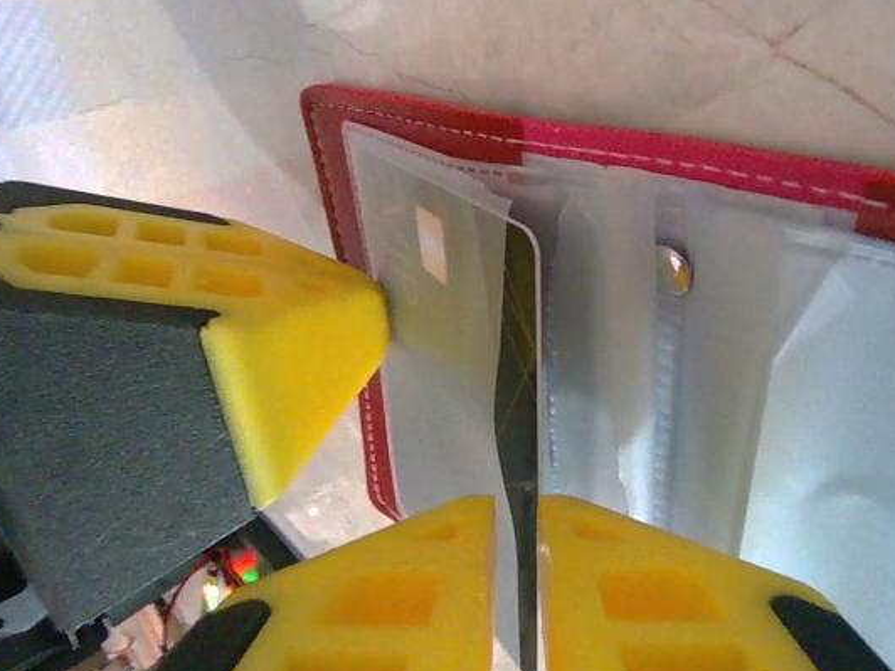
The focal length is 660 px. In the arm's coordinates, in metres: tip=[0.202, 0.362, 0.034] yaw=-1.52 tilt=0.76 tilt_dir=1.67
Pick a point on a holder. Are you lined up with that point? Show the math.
Holder: pixel (732, 157)
Going straight down, the gripper lands at: (582, 471)
Error right in the picture: about 0.015 m
Error up in the picture: about 0.052 m
Picture right, in the arm's axes = (cos(yaw), sin(yaw)) = (cos(-1.52), sin(-1.52)) = (0.051, -0.999)
Picture up, in the arm's axes = (-sin(yaw), cos(yaw)) = (0.999, 0.051)
Move = error right * picture right + error up * picture up = 0.015 * (0.051, -0.999) + 0.052 * (0.999, 0.051) = (0.053, -0.012) m
Goal = tip + move = (0.202, 0.362) + (0.053, -0.012) = (0.255, 0.350) m
Length of the move = sqrt(0.053^2 + (-0.012)^2) = 0.054 m
Lined up (within 0.02 m)? 0.054 >= 0.02, so no
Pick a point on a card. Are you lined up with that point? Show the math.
Card: pixel (455, 379)
Going straight down, the gripper lands at: (582, 471)
Error right in the picture: about -0.029 m
Error up in the picture: about 0.004 m
Picture right, in the arm's axes = (cos(yaw), sin(yaw)) = (cos(-1.52), sin(-1.52)) = (0.051, -0.999)
Picture up, in the arm's axes = (-sin(yaw), cos(yaw)) = (0.999, 0.051)
Move = error right * picture right + error up * picture up = -0.029 * (0.051, -0.999) + 0.004 * (0.999, 0.051) = (0.003, 0.029) m
Goal = tip + move = (0.202, 0.362) + (0.003, 0.029) = (0.205, 0.391) m
Length of the move = sqrt(0.003^2 + 0.029^2) = 0.029 m
Lined up (within 0.02 m)? 0.029 >= 0.02, so no
